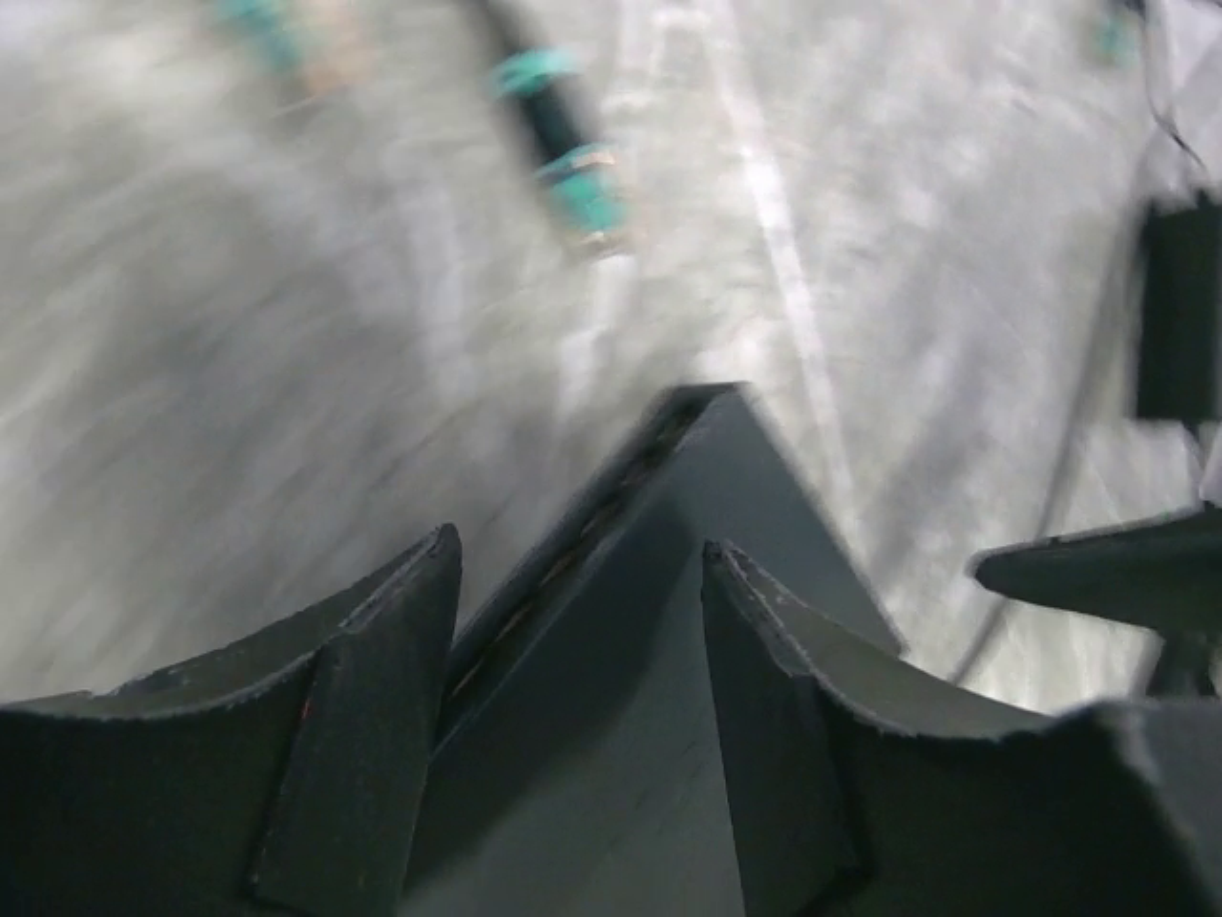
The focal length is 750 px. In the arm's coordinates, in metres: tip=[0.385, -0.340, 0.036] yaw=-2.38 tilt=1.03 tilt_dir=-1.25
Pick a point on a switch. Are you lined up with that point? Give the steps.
Switch: at (640, 648)
Where the gripper would land if it went straight down: (531, 543)
Offset right in the picture ≈ 0.018 m
Offset up in the picture ≈ -0.021 m
Picture right, in the arm's axes = (cos(yaw), sin(yaw)) = (cos(-2.38), sin(-2.38)) = (-0.724, -0.690)
Picture up, in the arm's axes = (-sin(yaw), cos(yaw)) = (0.690, -0.724)
Move = offset right * picture right + offset up * picture up = 0.018 * (-0.724, -0.690) + (-0.021) * (0.690, -0.724) = (-0.028, 0.003) m
Target = tip + move = (0.385, -0.340) + (-0.028, 0.003) = (0.357, -0.337) m
Length of the move = sqrt((-0.028)^2 + 0.003^2) = 0.028 m
Lined up (within 0.02 m)? 0.028 >= 0.02, so no
